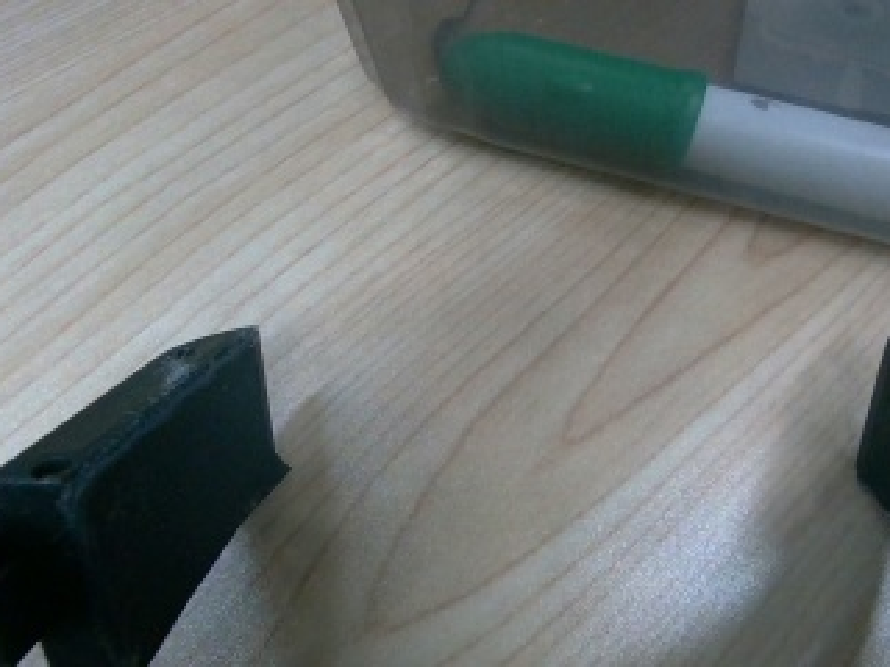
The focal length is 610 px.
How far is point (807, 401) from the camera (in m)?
0.105
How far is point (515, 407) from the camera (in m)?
0.103
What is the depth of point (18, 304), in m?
0.108
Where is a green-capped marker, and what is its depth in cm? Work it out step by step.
Pixel: (585, 104)
Opposite edges: (444, 71), (694, 127)
Apparent size = sqrt((694 - 444)**2 + (127 - 71)**2) = 256 px
Physical size ~ 4.6 cm
Depth = focal length * physical size / apparent size = 610 * 4.6 / 256 = 11.0 cm
